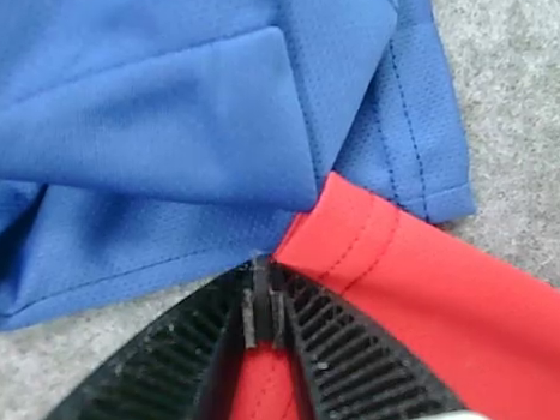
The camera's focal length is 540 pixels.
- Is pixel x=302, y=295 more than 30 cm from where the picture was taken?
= No.
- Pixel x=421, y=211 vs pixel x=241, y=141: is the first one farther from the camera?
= Yes.
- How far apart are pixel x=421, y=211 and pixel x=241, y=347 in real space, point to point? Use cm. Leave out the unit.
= 5.0
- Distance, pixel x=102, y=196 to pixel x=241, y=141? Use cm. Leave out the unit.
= 3.8
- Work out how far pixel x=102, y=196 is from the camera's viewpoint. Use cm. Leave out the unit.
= 12.0
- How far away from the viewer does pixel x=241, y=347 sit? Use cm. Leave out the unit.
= 11.4
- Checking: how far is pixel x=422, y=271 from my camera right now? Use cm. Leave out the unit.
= 11.6
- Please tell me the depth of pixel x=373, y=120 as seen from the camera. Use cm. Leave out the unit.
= 12.7
